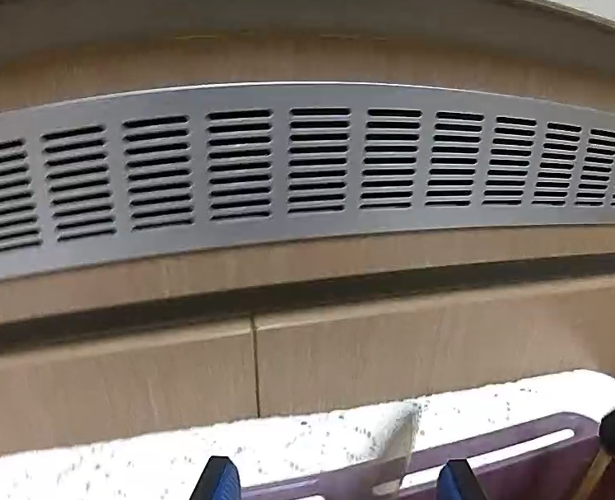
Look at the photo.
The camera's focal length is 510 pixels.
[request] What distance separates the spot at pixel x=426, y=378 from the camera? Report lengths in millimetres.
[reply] around 332 mm
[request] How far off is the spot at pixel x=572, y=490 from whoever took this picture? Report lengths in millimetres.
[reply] around 193 mm
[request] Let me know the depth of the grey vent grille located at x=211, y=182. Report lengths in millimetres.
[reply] around 235 mm
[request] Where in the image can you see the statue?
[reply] The camera can't see the statue from here.
